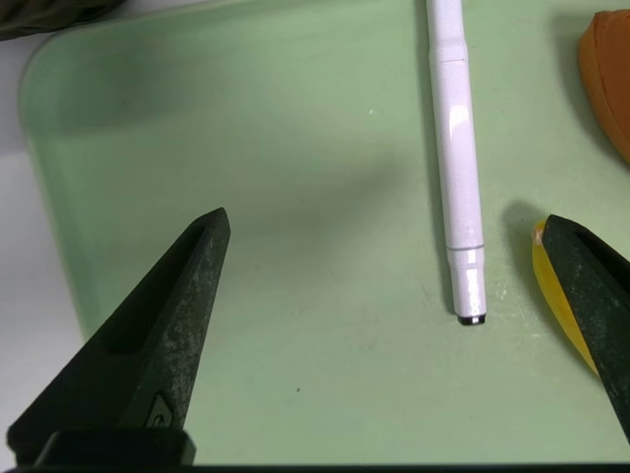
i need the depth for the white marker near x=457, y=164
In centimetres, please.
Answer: 17.9 centimetres
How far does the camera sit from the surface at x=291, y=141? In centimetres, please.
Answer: 19.5 centimetres
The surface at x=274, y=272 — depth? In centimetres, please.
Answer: 20.3 centimetres
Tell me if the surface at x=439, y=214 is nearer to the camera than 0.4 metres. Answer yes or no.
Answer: yes
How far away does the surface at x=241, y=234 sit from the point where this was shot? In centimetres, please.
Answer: 20.1 centimetres
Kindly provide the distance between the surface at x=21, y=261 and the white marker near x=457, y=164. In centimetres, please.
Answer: 20.7 centimetres
